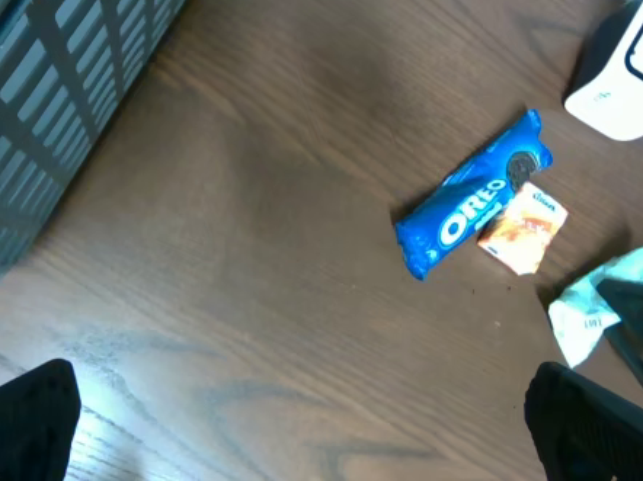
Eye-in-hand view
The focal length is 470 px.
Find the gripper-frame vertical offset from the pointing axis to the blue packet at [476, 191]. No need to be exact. It's 9 centimetres down.
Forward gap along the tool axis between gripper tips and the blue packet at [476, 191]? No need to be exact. Approx. 31 centimetres.
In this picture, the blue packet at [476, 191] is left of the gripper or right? That's right.
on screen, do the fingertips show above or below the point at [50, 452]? In the 2D image, the fingertips are above the point at [50, 452].
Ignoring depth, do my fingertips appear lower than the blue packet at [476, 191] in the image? Yes.
